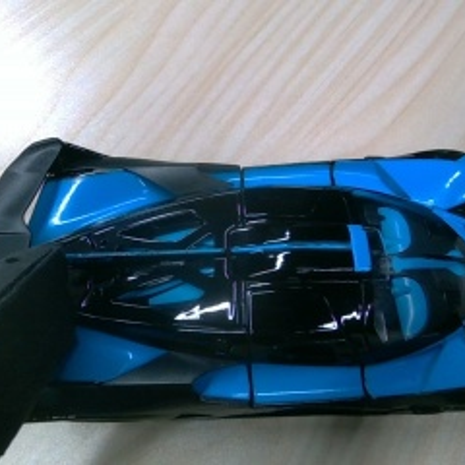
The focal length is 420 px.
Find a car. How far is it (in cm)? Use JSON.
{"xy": [270, 279], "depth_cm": 9.3}
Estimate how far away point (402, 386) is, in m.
0.090
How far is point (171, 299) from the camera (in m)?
0.094
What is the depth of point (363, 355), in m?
0.091
